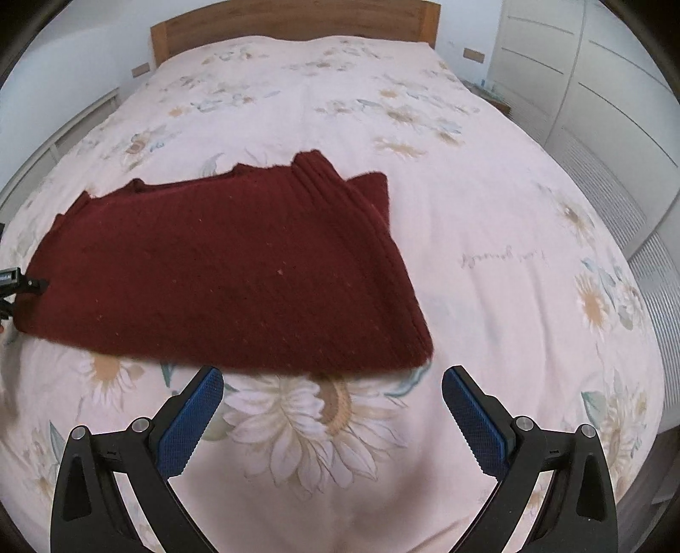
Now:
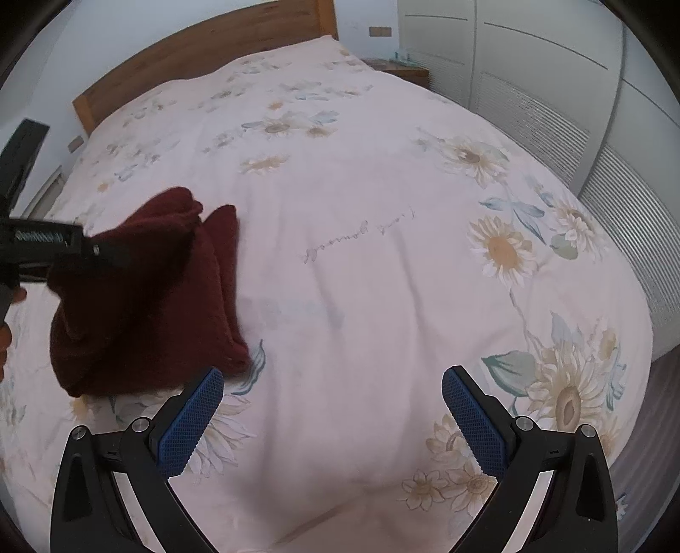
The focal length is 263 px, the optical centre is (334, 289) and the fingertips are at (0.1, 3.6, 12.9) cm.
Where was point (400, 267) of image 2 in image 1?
[536, 299]
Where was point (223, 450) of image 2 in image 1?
[360, 460]
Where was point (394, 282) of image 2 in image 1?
[534, 312]
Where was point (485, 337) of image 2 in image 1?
[586, 376]
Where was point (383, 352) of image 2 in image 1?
[528, 374]
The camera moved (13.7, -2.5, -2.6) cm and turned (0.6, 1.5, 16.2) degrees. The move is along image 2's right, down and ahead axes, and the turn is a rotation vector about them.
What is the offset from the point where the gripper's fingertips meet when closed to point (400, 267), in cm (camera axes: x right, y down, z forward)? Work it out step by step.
In image 1: (536, 299)
Lens distortion: too large to triangulate
Estimated depth ≈ 24.5 cm
Right of the camera ≈ 6.3 cm
Down from the camera ≈ -2.1 cm
Offset = (right, down, depth) − fingertips = (6.3, -2.1, 24.5) − (0.1, 3.6, 12.9) = (6.2, -5.7, 11.6) cm
Between the fingers? no
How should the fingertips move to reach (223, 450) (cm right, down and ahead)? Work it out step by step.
In image 1: (360, 460)
Lens distortion: too large to triangulate
Estimated depth ≈ 17.2 cm
Right of the camera ≈ -9.1 cm
Down from the camera ≈ 13.2 cm
Offset = (right, down, depth) − fingertips = (-9.1, 13.2, 17.2) − (0.1, 3.6, 12.9) = (-9.2, 9.6, 4.3) cm
Between the fingers? no
